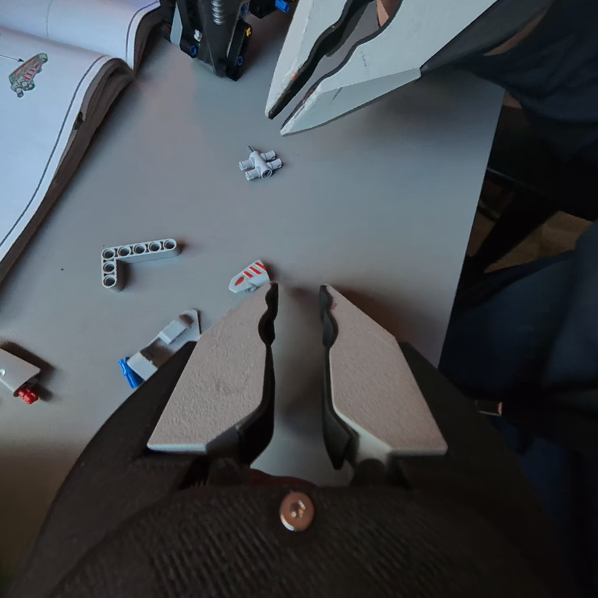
The z-distance from the camera to the point at (x=591, y=373) is 13.4 centimeters.
The range from the camera to the point at (x=193, y=177) is 18.3 centimeters.
Comparing how far the point at (x=306, y=142) and the point at (x=261, y=359) are from the camera, the nearer is the point at (x=261, y=359).
Taking depth into account, the point at (x=311, y=126) and the point at (x=591, y=373) are 18.0 centimeters apart.
